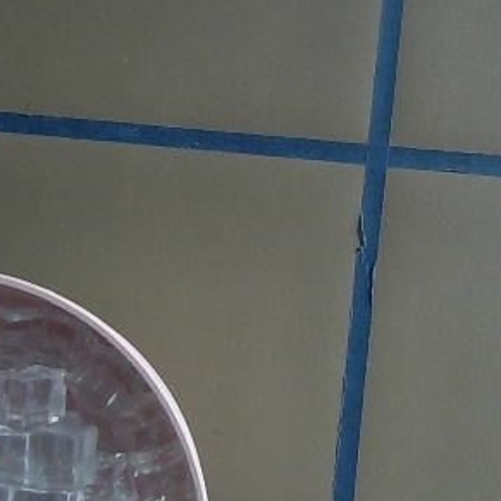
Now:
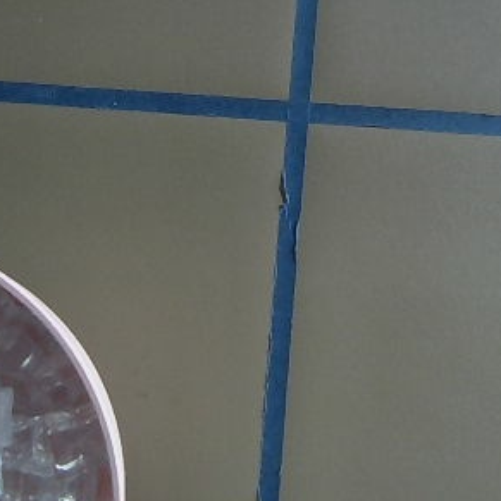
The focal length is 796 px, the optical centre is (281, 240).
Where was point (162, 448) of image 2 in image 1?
[235, 485]
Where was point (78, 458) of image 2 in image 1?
[160, 499]
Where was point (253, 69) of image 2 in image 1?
[334, 112]
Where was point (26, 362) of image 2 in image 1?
[110, 401]
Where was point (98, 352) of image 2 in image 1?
[174, 388]
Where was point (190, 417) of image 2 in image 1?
[263, 456]
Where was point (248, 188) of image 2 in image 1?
[326, 230]
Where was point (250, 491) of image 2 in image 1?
out of view
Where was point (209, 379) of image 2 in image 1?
[282, 419]
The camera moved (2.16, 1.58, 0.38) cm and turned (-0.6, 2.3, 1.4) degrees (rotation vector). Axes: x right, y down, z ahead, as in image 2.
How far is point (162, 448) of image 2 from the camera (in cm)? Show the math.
Match in image 1: (235, 485)
Lens distortion: small
Corrected for the turn = (235, 485) rotated by (0.6, -2.3, -1.4) degrees = (209, 478)
Shift in x = 209 - 162 = 47 px
Pixels from centre = 209 - 281 = -72 px
Depth = (focal length * move right - pixels from centre * move ahead) / shift = (796 * 2.16 - (-72) * 0.38) / 47 = (1719.36 - (-27.36)) / 47 = 1746.72 / 47 = 37.2 cm
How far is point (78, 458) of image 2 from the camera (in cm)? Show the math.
Match in image 1: (160, 499)
Lens distortion: small
Corrected for the turn = (160, 499) rotated by (0.6, -2.3, -1.4) degrees = (134, 495)
Shift in x = 134 - 78 = 56 px
Pixels from centre = 134 - 281 = -147 px
Depth = (focal length * move right - pixels from centre * move ahead) / shift = (796 * 2.16 - (-147) * 0.38) / 56 = (1719.36 - (-55.86)) / 56 = 1775.22 / 56 = 31.7 cm
